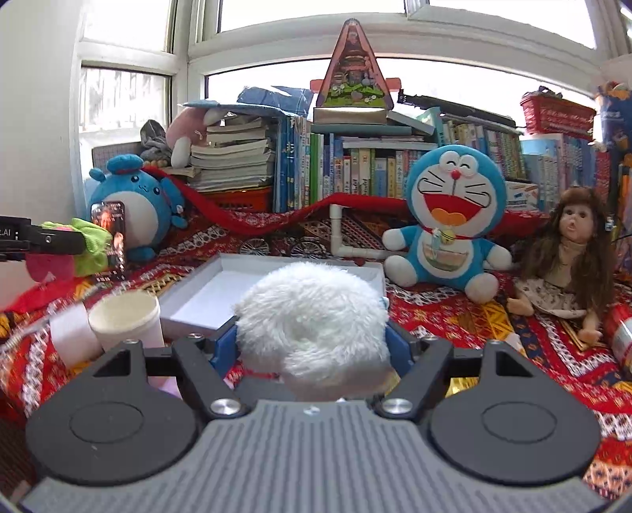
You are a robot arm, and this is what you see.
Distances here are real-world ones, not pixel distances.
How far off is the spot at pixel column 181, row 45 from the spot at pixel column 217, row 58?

149 mm

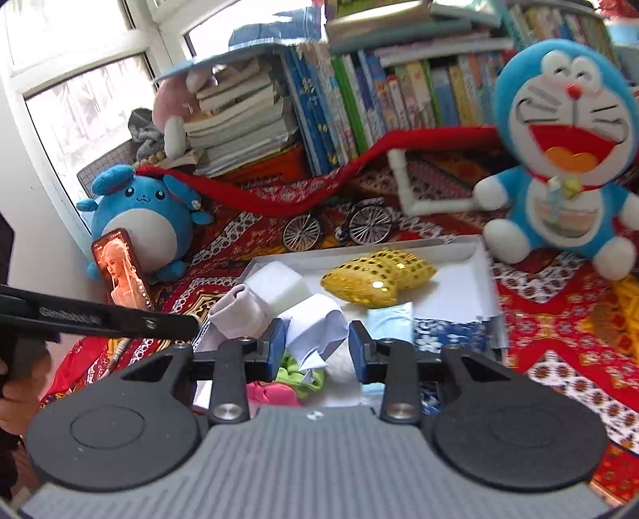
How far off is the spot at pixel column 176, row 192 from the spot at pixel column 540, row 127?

543 mm

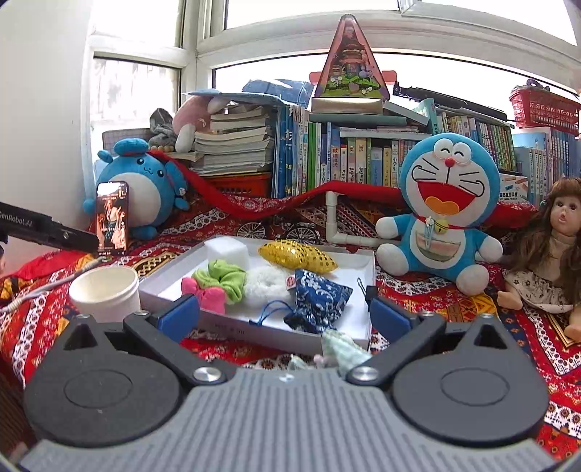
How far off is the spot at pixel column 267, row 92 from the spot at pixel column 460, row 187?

621 mm

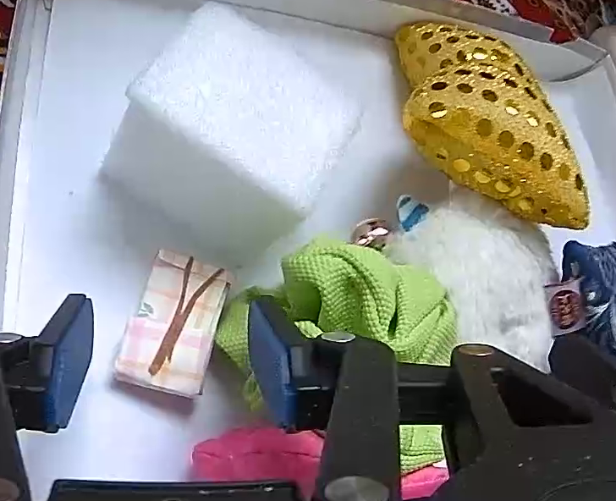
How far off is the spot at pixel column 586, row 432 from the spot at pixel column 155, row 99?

133 mm

